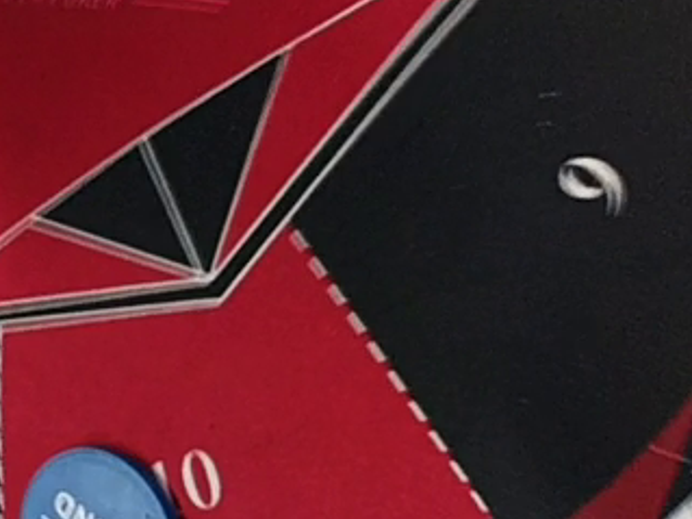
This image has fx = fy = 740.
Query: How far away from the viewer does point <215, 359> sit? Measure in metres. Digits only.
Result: 0.167
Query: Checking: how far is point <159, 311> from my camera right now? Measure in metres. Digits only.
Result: 0.173
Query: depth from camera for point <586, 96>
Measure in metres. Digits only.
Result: 0.152
